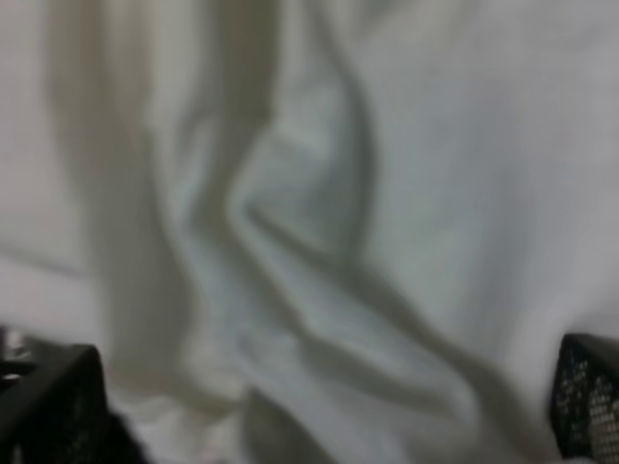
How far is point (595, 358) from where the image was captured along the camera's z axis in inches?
4.16

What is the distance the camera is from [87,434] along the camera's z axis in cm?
10.8

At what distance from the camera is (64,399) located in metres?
0.099

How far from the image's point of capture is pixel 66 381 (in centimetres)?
9.9

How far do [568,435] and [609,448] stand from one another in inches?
0.61

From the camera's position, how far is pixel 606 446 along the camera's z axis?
10.3 centimetres

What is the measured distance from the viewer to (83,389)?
0.347 ft

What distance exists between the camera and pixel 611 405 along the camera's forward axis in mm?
101

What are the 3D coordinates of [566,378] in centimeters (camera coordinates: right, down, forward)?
(5.1, 2.8, 11.7)

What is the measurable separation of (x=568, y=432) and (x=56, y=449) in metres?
0.096

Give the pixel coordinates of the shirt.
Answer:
(338, 193)

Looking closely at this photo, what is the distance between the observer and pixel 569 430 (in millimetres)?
117

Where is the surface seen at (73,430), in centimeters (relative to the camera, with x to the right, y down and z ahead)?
(-4.1, 3.4, 10.2)
